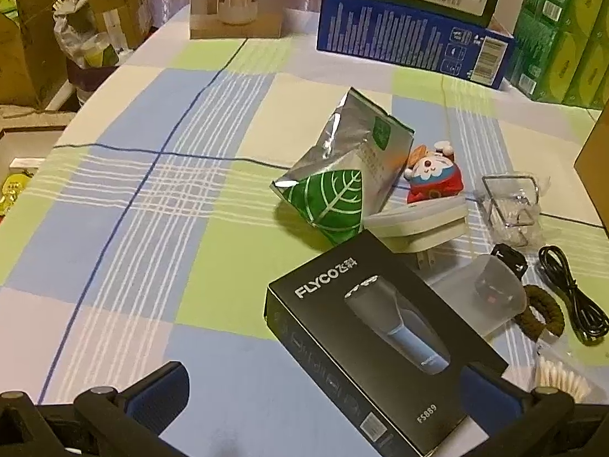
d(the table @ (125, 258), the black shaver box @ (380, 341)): 19.5 cm
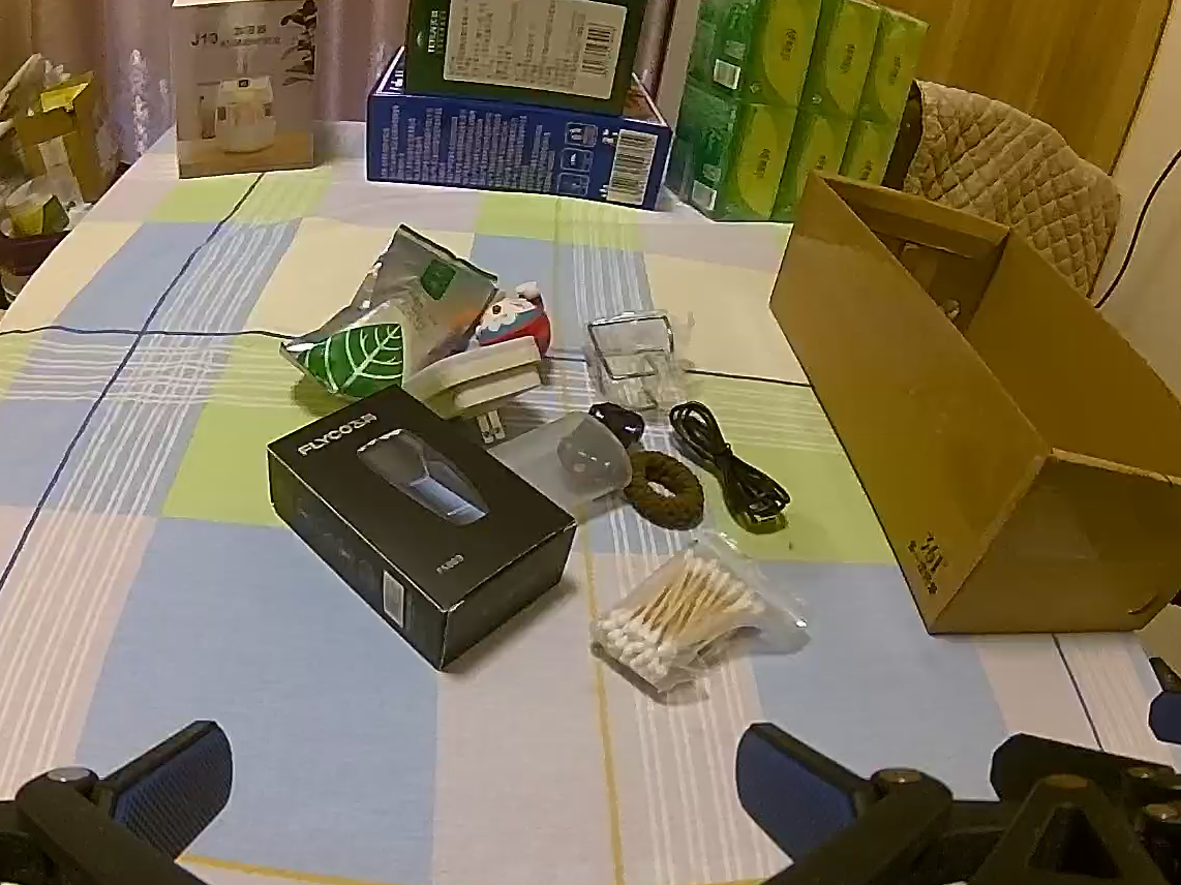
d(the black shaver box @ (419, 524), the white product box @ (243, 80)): 53.4 cm
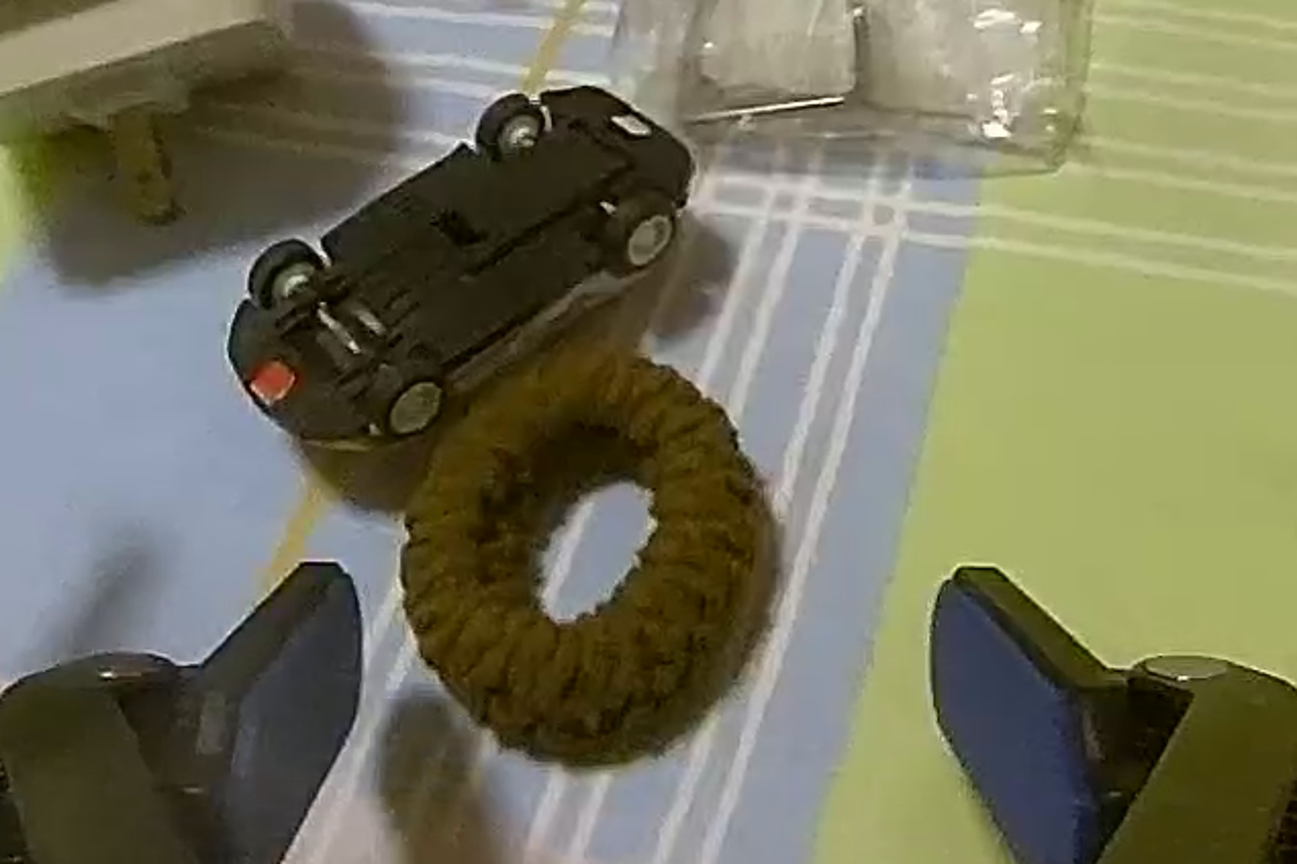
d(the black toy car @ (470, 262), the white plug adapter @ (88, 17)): 6.7 cm
